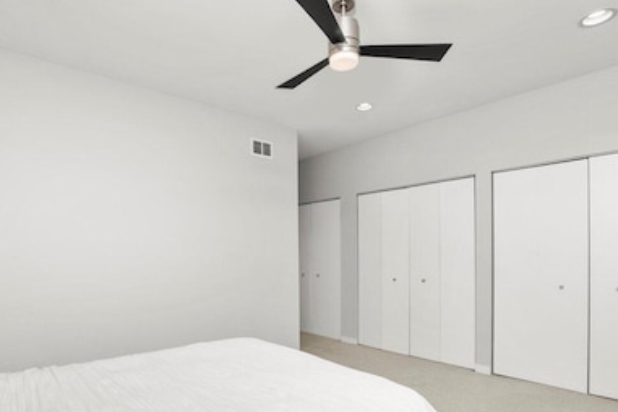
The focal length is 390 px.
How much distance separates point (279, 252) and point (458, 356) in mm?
2169

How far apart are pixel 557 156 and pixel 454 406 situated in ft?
7.50

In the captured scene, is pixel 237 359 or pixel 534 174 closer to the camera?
pixel 237 359

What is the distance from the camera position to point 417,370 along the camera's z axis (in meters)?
3.77

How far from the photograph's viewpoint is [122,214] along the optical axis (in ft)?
10.2

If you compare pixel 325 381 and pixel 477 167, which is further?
pixel 477 167

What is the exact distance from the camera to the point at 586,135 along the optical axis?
11.0 ft

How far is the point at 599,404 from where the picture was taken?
2.92 meters

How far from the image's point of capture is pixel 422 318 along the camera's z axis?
4.27m

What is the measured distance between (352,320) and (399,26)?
3.58m

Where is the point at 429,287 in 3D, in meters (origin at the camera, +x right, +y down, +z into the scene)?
(1.32, 0.94, 4.25)

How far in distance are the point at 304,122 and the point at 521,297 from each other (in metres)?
2.79

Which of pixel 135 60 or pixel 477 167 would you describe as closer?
pixel 135 60

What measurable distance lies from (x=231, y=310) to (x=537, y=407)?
8.82ft

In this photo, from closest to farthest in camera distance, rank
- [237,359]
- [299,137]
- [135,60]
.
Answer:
1. [237,359]
2. [135,60]
3. [299,137]

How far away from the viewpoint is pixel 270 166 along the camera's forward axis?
14.0ft

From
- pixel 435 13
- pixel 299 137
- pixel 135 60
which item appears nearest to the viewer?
pixel 435 13

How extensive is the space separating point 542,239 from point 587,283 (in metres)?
0.49

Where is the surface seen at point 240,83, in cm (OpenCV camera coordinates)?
(-58, -99, 337)

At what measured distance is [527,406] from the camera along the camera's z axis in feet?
9.44

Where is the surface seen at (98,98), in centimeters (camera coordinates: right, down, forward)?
(-168, -83, 311)

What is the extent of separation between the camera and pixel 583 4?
2458mm

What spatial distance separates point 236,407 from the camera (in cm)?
136
